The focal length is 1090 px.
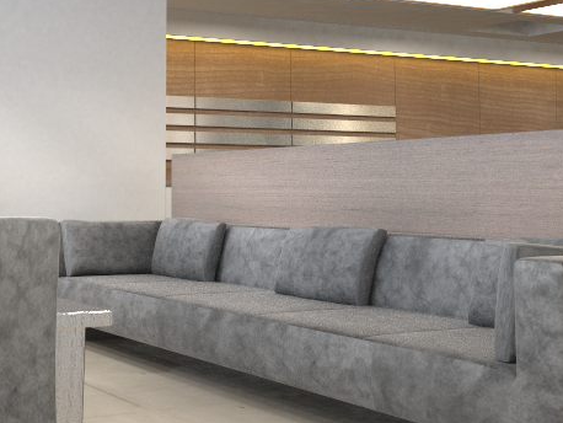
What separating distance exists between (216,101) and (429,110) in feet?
7.11

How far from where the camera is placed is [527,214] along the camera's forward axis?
3.98 meters

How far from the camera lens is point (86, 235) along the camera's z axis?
577cm

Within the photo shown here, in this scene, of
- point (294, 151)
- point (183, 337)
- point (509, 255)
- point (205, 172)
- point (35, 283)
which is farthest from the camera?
point (205, 172)

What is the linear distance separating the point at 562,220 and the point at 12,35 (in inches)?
148

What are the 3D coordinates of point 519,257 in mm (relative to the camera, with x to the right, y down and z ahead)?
(626, 118, 2963)

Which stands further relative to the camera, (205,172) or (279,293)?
(205,172)

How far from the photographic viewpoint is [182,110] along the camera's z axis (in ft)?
27.7

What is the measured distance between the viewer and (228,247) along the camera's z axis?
214 inches

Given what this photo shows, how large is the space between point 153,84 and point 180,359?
2284 mm

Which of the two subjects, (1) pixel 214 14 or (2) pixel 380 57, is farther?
(2) pixel 380 57

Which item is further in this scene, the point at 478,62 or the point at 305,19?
the point at 478,62

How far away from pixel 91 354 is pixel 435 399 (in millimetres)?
2552

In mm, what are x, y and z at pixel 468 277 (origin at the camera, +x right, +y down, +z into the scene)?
(661, 228, 3966)

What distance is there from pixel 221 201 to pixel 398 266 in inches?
69.1

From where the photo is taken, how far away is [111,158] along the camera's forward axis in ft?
22.1

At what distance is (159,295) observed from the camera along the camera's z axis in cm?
473

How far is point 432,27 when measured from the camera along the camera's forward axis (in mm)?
9221

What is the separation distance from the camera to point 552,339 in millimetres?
2782

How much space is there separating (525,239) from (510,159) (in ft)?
1.52

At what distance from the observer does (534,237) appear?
3650 millimetres

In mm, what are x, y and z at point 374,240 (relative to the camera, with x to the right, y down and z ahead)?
(363, 110, 4371)

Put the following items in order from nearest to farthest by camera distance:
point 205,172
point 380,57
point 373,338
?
point 373,338 < point 205,172 < point 380,57
